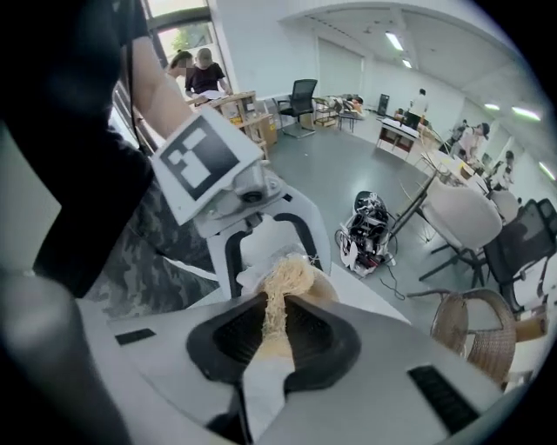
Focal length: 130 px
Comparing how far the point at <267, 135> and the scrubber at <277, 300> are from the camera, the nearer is the scrubber at <277, 300>.
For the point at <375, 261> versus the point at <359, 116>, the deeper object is the point at <359, 116>.
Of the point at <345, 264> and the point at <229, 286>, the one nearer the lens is the point at <229, 286>.
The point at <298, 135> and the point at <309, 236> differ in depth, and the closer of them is the point at <309, 236>.
